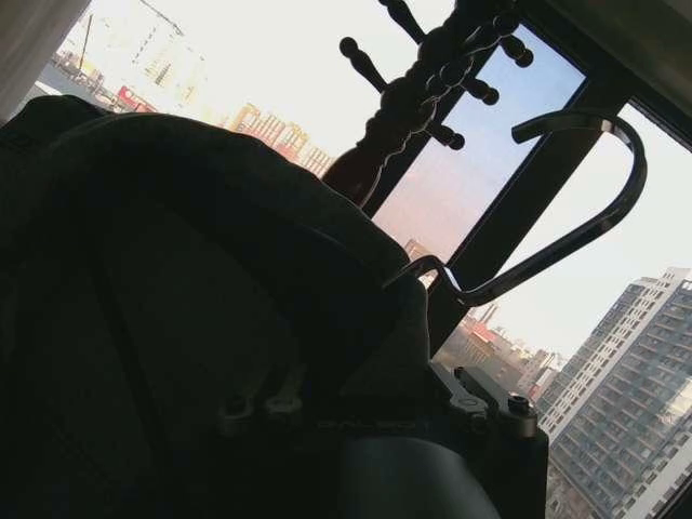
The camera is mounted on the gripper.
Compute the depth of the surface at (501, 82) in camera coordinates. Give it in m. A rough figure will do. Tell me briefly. Close to 1.3 m.
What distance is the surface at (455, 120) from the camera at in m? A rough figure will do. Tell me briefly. 1.3 m, roughly.
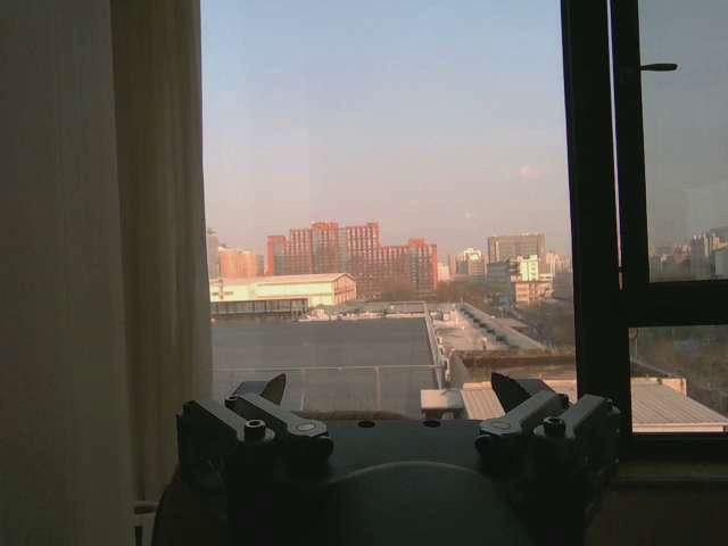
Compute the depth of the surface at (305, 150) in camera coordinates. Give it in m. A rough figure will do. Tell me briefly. Close to 1.4 m.
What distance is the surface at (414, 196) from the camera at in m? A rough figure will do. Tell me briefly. 1.4 m, roughly.
